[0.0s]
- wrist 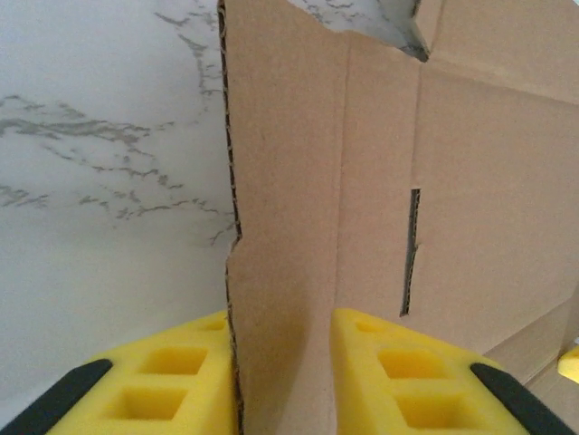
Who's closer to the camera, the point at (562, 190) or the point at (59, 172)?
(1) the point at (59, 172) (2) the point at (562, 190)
1
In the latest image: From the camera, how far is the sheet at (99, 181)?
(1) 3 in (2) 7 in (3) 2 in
1
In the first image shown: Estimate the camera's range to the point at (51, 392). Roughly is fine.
2 in
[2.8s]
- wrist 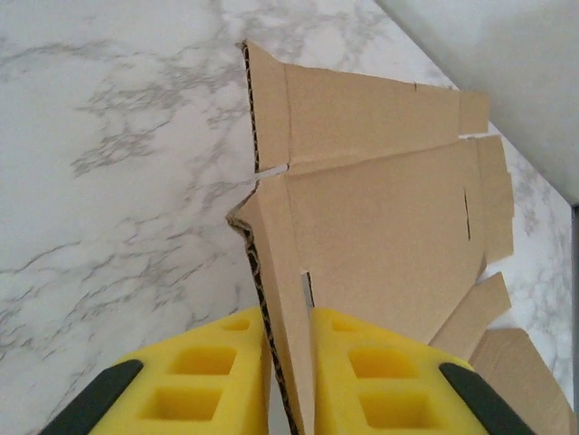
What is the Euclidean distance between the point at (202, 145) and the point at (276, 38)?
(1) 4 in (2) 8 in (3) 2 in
2
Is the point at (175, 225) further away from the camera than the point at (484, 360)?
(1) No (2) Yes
1
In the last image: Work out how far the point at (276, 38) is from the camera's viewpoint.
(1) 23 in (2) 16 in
2
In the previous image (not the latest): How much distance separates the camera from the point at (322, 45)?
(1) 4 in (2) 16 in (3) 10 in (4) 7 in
1
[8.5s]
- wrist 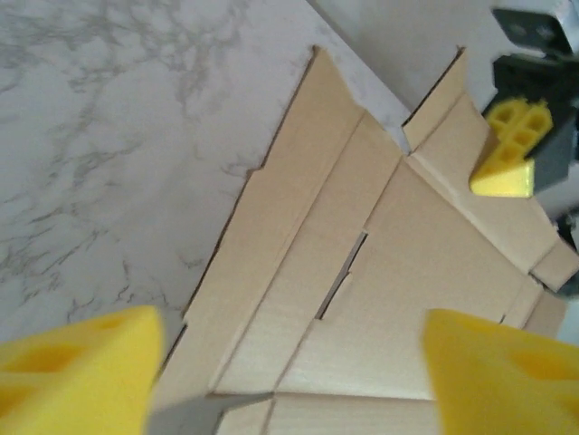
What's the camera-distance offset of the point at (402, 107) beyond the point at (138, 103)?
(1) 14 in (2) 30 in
1
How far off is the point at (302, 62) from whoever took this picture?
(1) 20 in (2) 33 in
1
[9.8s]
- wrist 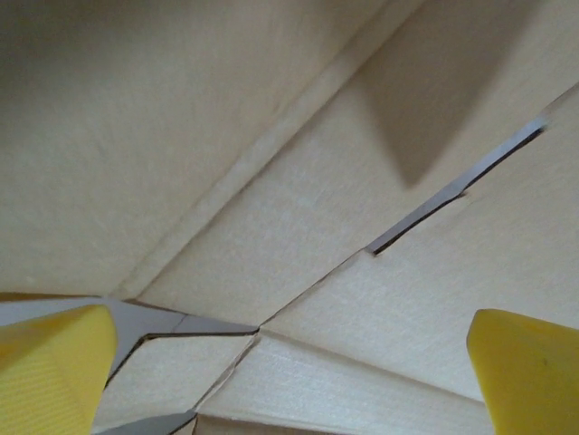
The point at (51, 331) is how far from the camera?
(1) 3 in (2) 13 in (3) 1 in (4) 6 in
1
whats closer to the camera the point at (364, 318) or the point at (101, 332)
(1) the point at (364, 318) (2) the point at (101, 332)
2
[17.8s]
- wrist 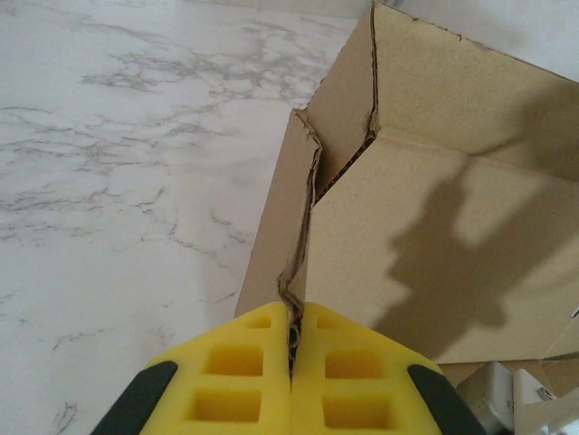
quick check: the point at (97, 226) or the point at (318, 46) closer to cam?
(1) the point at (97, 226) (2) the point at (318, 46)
1
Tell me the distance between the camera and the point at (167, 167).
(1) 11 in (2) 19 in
1
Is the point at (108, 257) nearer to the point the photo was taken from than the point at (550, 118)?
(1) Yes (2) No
2
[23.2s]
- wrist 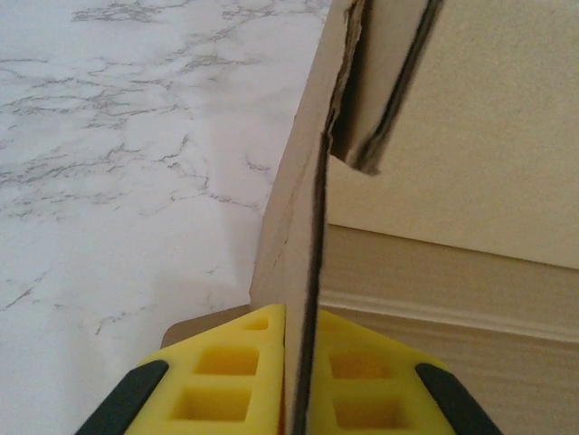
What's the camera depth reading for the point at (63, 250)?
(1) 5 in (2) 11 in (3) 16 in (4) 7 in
4
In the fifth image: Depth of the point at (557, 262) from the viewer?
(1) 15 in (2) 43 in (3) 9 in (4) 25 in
3
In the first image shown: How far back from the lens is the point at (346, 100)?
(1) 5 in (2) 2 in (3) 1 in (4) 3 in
1
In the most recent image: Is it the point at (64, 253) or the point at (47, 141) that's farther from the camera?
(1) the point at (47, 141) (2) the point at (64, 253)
1
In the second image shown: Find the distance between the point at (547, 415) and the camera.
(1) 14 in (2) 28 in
1
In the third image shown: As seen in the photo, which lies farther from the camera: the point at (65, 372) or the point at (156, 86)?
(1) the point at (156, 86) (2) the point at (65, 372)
1
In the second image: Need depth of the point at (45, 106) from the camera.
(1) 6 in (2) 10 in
2
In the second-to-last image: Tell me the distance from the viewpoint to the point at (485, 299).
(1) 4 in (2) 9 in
2
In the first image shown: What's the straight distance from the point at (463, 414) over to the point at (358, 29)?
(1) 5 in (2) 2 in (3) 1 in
1
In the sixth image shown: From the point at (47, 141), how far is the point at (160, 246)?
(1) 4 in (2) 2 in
1
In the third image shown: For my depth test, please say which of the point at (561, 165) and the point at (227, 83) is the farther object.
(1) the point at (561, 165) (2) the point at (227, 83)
2
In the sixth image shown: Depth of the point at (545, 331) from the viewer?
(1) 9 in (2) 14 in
1
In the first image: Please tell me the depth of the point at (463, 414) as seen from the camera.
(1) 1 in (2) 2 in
2
